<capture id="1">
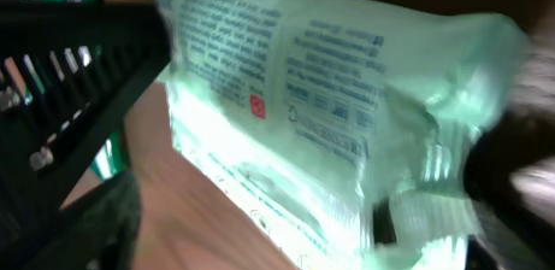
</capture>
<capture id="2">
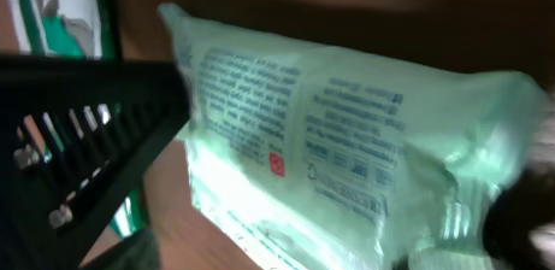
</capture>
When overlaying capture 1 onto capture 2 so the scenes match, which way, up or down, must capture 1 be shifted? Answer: down
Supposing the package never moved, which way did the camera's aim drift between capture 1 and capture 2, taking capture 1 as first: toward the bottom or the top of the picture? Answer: the top
